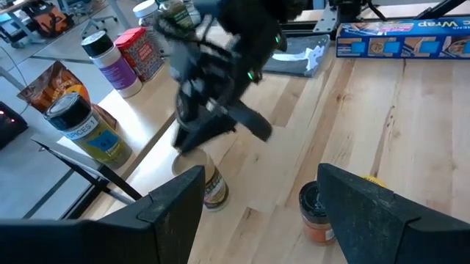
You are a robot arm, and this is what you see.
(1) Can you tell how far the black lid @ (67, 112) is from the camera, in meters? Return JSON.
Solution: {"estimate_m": 0.26}
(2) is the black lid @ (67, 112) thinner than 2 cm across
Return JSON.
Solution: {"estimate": false}
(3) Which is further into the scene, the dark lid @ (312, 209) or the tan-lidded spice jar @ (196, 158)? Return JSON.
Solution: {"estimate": "tan-lidded spice jar"}
